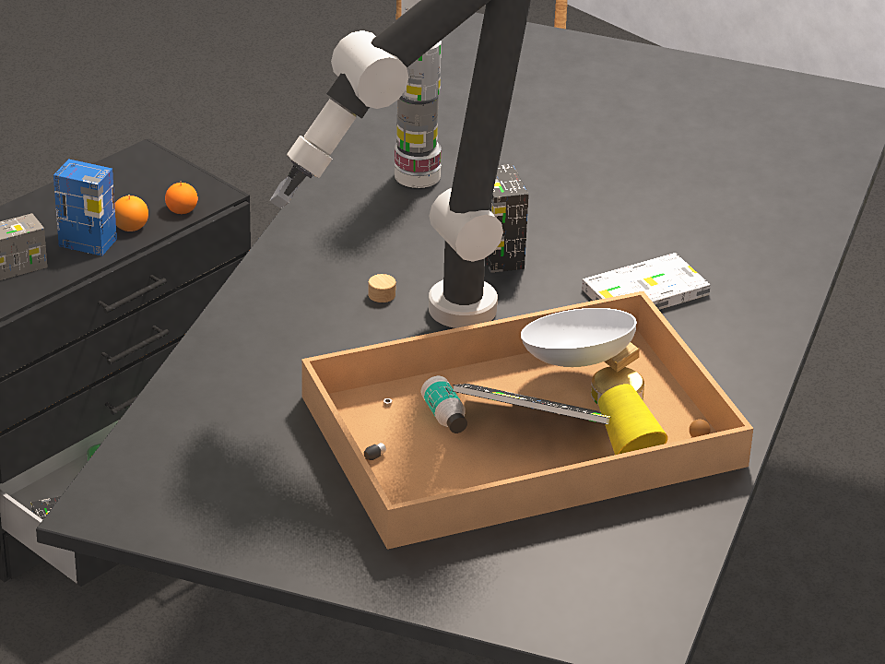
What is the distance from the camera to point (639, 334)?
3.998 metres

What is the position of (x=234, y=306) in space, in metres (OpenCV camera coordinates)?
(-0.352, -0.043, 4.038)

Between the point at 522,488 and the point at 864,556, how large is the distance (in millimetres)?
1572

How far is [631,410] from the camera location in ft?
12.038

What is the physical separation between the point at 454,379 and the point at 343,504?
365 millimetres

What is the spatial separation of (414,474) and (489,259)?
59.7cm

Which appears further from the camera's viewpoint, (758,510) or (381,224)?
(758,510)

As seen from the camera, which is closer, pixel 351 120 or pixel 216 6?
pixel 351 120

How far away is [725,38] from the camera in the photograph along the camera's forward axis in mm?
6538

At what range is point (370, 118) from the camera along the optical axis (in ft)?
14.996

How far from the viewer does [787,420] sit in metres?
5.298

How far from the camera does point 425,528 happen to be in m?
3.536

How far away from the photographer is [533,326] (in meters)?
3.876

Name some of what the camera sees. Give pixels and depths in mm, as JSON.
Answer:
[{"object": "can", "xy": [417, 125], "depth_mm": 4292}, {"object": "block", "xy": [280, 195], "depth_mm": 3712}]

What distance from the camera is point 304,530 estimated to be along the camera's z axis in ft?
11.682

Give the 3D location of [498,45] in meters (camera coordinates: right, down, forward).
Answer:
(0.088, -0.450, 3.744)

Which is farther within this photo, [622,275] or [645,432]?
[622,275]

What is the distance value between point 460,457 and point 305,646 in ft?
3.526
